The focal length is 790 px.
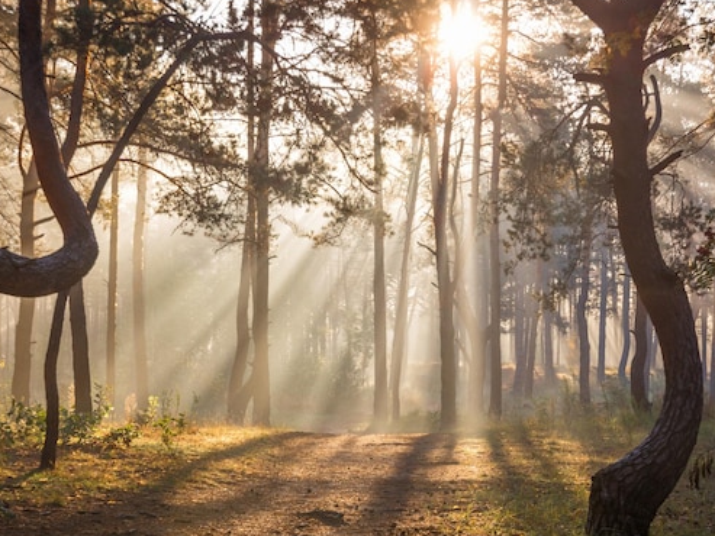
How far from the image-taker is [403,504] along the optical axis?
9.58 metres

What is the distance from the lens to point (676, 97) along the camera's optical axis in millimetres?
37075

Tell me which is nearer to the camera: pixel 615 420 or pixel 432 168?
pixel 615 420

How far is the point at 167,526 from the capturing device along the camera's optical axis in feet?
25.1

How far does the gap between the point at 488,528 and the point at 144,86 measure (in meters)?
9.60

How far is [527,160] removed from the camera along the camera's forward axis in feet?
45.1

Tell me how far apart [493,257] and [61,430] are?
15723 millimetres

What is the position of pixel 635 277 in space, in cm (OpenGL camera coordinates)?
(264, -9, -756)

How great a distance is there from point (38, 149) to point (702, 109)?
34.7 metres

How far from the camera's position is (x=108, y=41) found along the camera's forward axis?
32.7 ft

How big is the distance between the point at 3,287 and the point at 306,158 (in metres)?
7.15

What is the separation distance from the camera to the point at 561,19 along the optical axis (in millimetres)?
29343

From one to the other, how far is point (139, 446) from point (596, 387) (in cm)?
4347

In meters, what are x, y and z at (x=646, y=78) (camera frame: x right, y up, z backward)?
(11.41, 7.49, -31.69)

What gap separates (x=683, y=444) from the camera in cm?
702

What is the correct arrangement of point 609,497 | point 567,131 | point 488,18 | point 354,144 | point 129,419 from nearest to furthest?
point 609,497
point 354,144
point 129,419
point 488,18
point 567,131

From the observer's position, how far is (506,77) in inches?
966

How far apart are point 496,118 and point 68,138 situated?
17096mm

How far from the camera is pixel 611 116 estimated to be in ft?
25.3

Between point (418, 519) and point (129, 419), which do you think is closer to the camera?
point (418, 519)

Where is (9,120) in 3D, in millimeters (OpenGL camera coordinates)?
(-13336, 5642, -29721)

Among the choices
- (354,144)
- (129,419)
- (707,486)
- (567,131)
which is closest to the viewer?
(707,486)

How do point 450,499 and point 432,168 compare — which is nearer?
point 450,499
